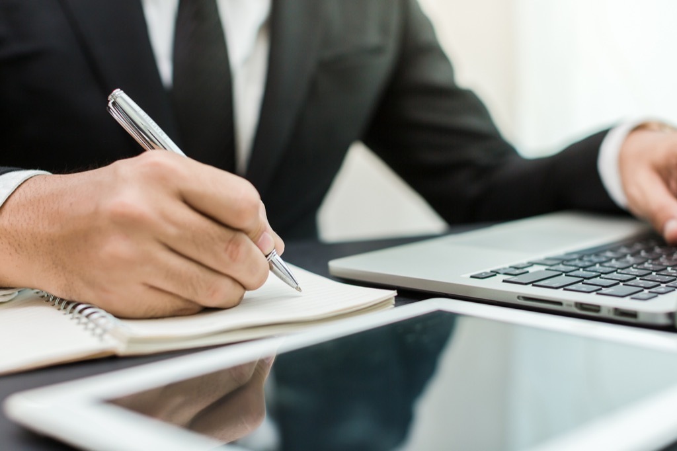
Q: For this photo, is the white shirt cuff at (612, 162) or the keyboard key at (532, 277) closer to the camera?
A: The keyboard key
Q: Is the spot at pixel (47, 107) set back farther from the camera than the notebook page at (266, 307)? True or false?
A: True
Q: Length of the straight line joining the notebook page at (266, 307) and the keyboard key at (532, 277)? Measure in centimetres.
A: 13.6 centimetres
